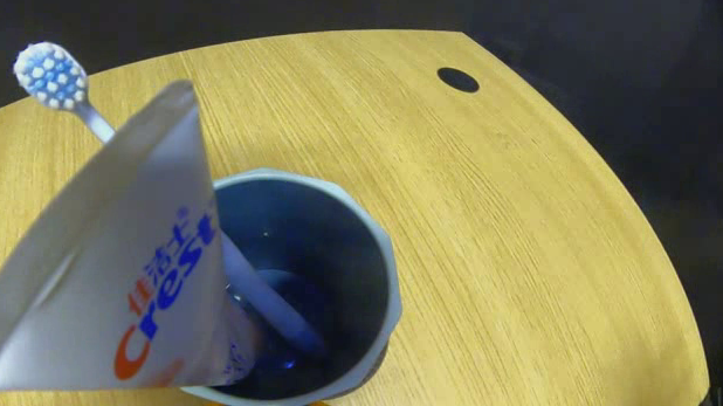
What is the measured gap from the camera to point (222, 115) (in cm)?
33.5

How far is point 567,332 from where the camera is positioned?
0.279 m

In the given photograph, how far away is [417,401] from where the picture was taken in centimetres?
21.3

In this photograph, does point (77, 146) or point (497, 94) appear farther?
point (497, 94)

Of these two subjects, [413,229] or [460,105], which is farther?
[460,105]

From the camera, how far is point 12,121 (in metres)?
0.275

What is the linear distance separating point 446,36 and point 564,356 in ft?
1.600

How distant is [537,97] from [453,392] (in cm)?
47.6

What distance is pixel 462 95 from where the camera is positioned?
0.447 metres

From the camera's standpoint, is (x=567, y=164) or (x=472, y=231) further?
(x=567, y=164)

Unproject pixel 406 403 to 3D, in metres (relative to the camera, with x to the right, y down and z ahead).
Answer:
(0.038, 0.146, 0.212)

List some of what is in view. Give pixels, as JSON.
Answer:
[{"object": "cup", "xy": [301, 287]}, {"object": "toothpaste tube", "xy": [110, 276]}, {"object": "toothbrush", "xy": [52, 75]}]

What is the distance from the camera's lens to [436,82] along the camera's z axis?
0.446m

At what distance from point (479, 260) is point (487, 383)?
4.37 inches

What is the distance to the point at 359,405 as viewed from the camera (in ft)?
0.672

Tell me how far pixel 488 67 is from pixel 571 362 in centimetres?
44.6

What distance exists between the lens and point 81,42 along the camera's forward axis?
261 mm

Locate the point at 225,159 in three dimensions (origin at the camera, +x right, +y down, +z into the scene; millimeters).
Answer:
(-115, -45, 303)
